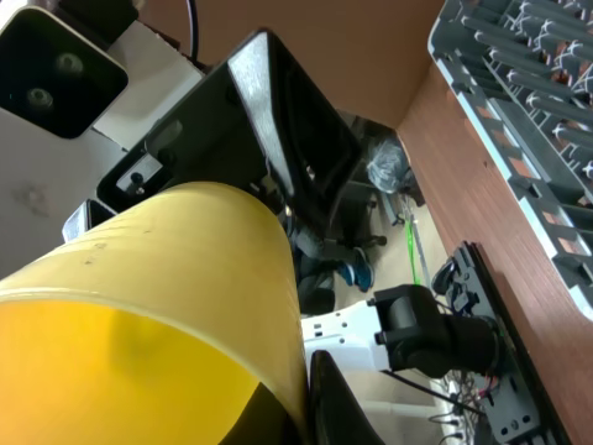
point (x=6, y=246) distance to camera	307.8 centimetres
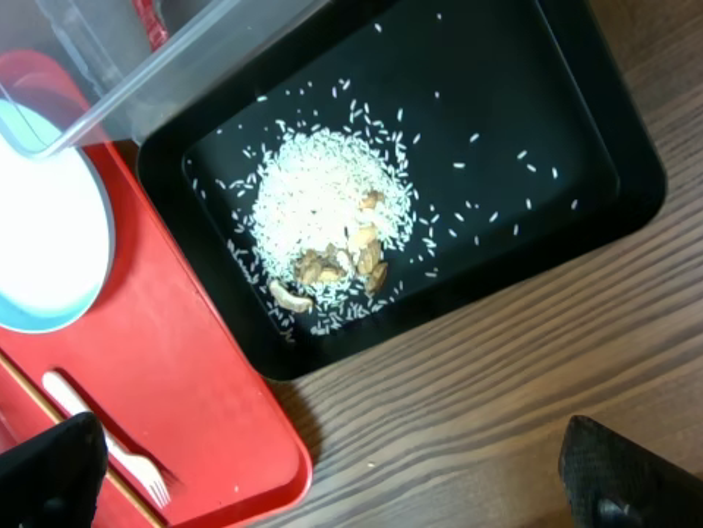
point (x=122, y=442) distance to camera	42.0 centimetres
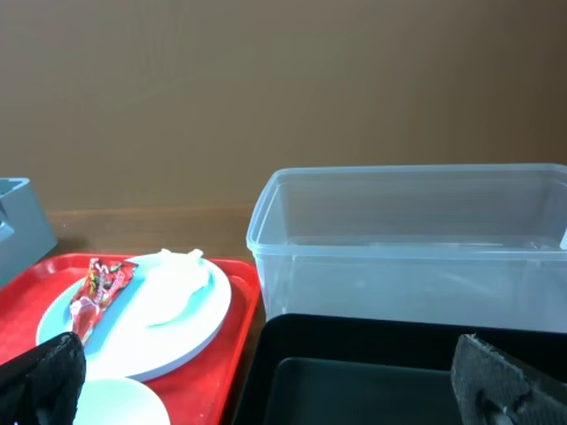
point (x=178, y=92) distance to camera	56.2 centimetres
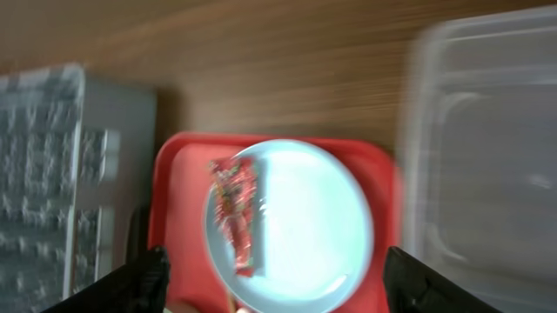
point (x=483, y=77) distance to camera	24.4 centimetres
